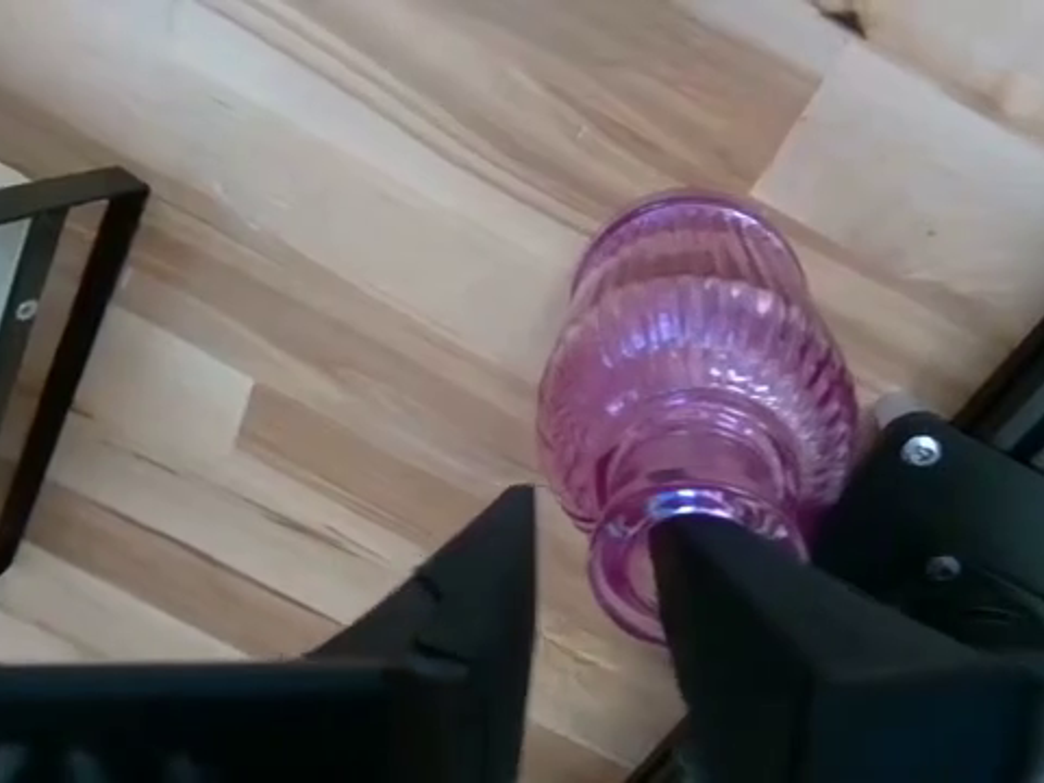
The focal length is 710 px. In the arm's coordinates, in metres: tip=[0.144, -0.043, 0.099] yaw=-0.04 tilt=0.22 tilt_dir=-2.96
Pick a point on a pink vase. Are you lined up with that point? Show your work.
Pink vase: at (714, 425)
Going straight down, the gripper lands at: (607, 513)
Gap right in the image ≈ 0.014 m
Gap up in the image ≈ 0.016 m
Image right, in the arm's axes = (cos(yaw), sin(yaw)) = (cos(-0.04), sin(-0.04)) = (0.999, -0.040)
Image up, in the arm's axes = (-sin(yaw), cos(yaw)) = (0.040, 0.999)
Move = gap right × image right + gap up × image up = 0.014 × (0.999, -0.040) + 0.016 × (0.040, 0.999) = (0.015, 0.015) m
Goal = tip + move = (0.144, -0.043) + (0.015, 0.015) = (0.159, -0.028) m
Distance to move = √(0.015² + 0.015²) = 0.021 m
Lined up (within 0.02 m)? 0.021 ≥ 0.02, so no
